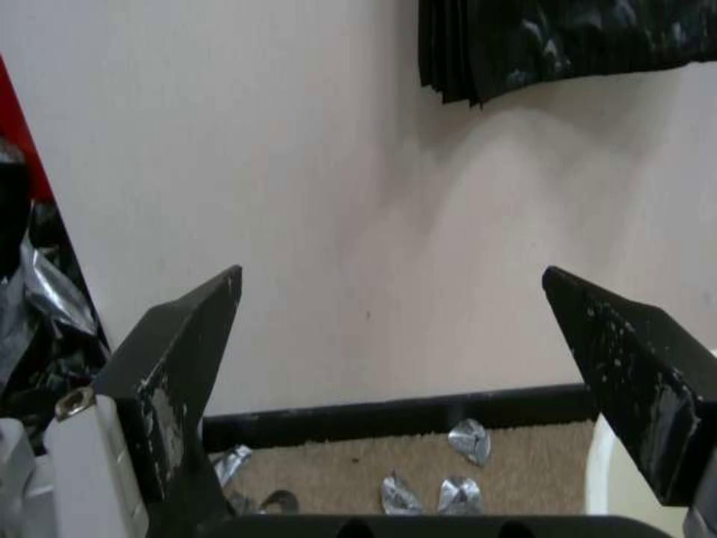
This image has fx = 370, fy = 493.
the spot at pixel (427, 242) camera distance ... 454 mm
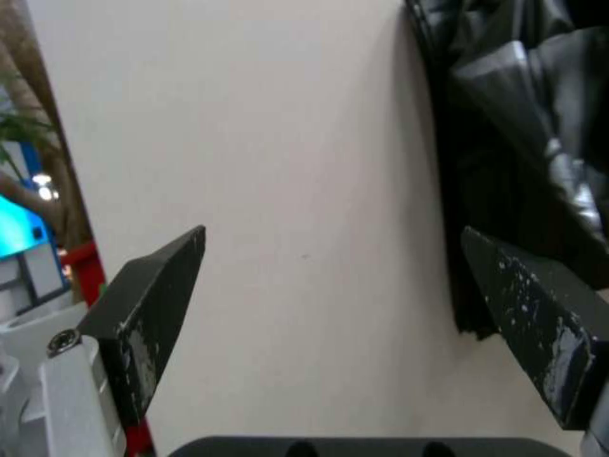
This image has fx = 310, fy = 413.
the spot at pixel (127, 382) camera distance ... 77 mm
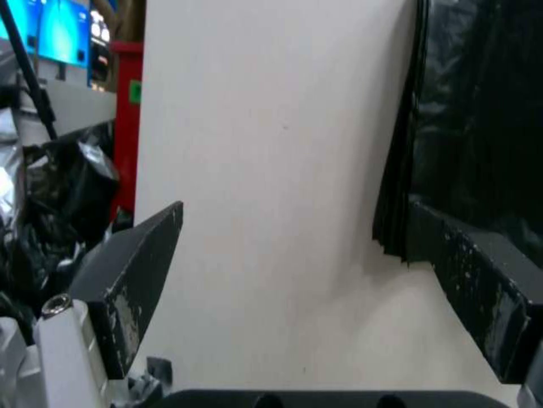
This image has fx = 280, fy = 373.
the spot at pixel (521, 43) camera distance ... 346 mm
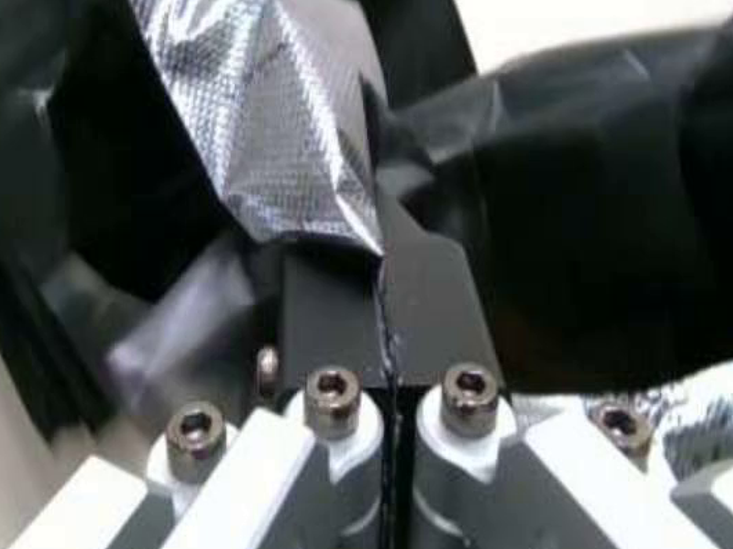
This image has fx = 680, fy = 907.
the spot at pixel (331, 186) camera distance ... 130 mm
